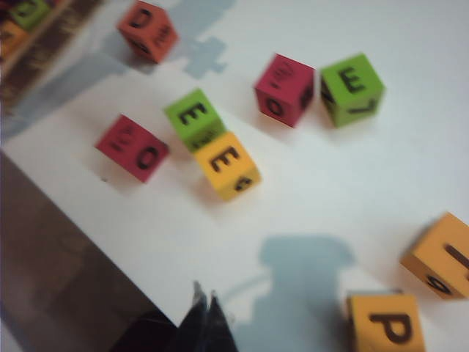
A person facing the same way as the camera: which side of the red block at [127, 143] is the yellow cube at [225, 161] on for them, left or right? right
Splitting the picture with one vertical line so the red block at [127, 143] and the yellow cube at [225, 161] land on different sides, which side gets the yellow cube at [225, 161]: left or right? right
